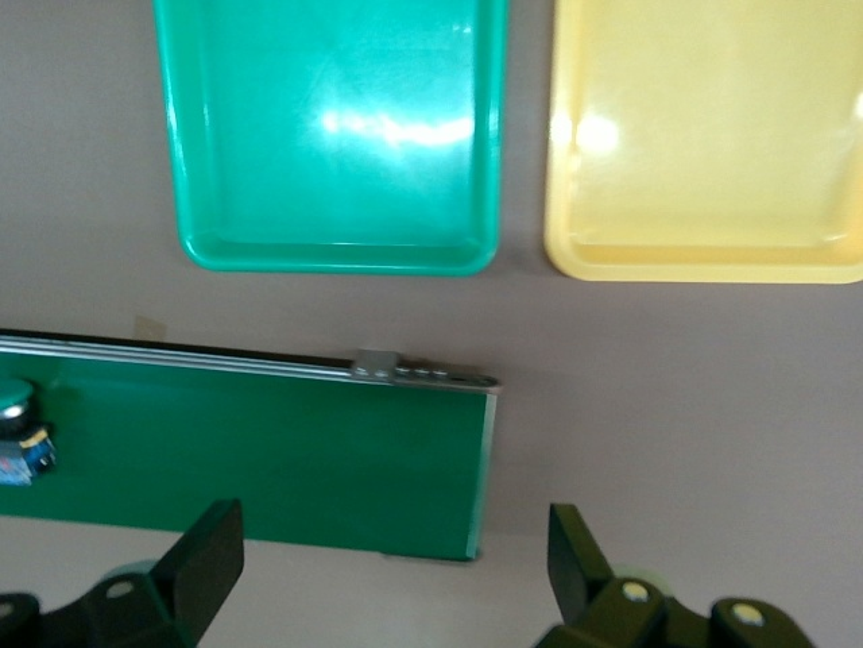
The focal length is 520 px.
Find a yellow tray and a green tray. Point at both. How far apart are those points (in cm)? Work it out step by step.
Yellow tray: pixel (705, 151), depth ≈ 40.1 cm
Green tray: pixel (333, 127), depth ≈ 40.9 cm
Gap across the image ≈ 29.0 cm
Depth gap = 40.9 - 40.1 = 0.8 cm
Distance = sqrt(gap across the image^2 + depth gap^2) = sqrt(29.0^2 + 0.8^2) = 29.0 cm
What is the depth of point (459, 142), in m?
0.407
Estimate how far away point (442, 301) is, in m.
0.442
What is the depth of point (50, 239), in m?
0.444
